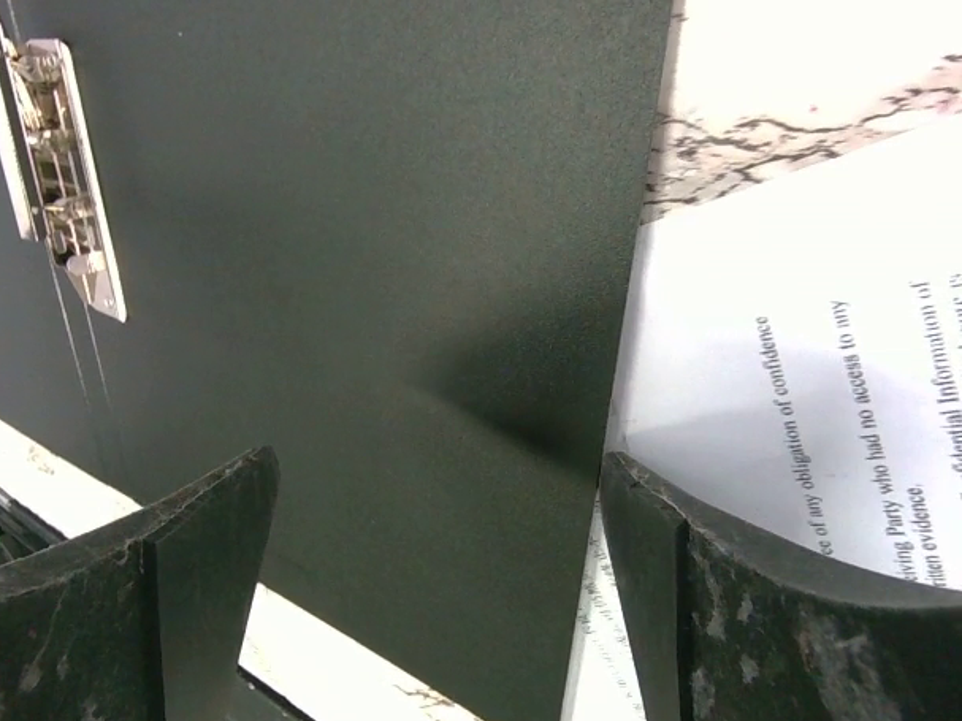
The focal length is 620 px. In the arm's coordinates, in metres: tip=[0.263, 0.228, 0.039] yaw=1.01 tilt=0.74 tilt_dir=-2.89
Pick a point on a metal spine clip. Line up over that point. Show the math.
Metal spine clip: pixel (27, 78)
Going straight down, the gripper lands at: (487, 429)
Error right in the image ≈ -0.168 m
Error up in the image ≈ 0.095 m
Image right, in the arm's axes = (cos(yaw), sin(yaw)) = (cos(1.01), sin(1.01)) = (0.532, 0.847)
Image up, in the arm's axes = (-sin(yaw), cos(yaw)) = (-0.847, 0.532)
Move = error right × image right + error up × image up = -0.168 × (0.532, 0.847) + 0.095 × (-0.847, 0.532) = (-0.170, -0.092) m
Goal = tip + move = (0.263, 0.228) + (-0.170, -0.092) = (0.093, 0.136) m
Length of the move = √((-0.170)² + (-0.092)²) = 0.193 m
Already lined up (within 0.02 m)? 0.193 ≥ 0.02, so no
